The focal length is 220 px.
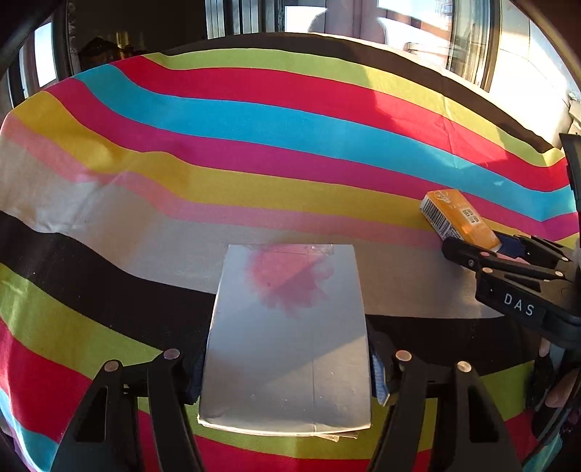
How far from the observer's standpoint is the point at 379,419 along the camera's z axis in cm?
8.6

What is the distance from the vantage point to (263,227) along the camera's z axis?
0.548ft

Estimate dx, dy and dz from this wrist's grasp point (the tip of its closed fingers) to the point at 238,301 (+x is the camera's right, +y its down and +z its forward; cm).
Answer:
(-2.1, -1.3, -3.7)

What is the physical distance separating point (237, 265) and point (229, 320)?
2.8 centimetres

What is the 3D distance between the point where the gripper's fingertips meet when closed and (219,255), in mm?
61

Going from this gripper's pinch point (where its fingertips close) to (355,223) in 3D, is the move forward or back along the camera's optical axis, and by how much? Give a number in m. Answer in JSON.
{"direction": "forward", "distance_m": 0.041}

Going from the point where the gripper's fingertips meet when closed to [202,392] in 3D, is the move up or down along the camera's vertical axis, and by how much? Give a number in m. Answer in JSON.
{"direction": "down", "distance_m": 0.018}

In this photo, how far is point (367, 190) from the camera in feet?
0.65

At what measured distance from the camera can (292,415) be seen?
0.208 feet

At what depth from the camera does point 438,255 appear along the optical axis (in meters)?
0.15

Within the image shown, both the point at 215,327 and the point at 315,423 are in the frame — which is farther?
the point at 215,327

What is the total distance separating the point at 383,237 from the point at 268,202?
0.320ft

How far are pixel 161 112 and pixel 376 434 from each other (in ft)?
1.17

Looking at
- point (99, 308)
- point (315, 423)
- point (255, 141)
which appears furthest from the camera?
point (255, 141)

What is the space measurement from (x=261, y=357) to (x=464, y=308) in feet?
0.48

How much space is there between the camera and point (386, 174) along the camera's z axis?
213 mm

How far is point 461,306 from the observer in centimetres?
12.4

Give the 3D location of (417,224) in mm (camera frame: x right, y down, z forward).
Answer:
(115, -24, 173)

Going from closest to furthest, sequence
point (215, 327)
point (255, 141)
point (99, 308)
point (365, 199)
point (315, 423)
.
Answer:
point (315, 423) < point (215, 327) < point (99, 308) < point (365, 199) < point (255, 141)

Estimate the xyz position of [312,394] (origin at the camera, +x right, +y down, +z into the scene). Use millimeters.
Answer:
(9, 51, 69)

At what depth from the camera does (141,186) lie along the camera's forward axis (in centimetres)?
15.6

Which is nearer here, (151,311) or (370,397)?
(370,397)

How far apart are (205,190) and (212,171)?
0.03 meters

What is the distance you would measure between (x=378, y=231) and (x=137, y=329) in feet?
0.62

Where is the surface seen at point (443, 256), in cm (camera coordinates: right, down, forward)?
(12.8, 0.4, 15.2)

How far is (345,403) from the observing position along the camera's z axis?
0.215ft

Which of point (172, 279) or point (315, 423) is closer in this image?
point (315, 423)
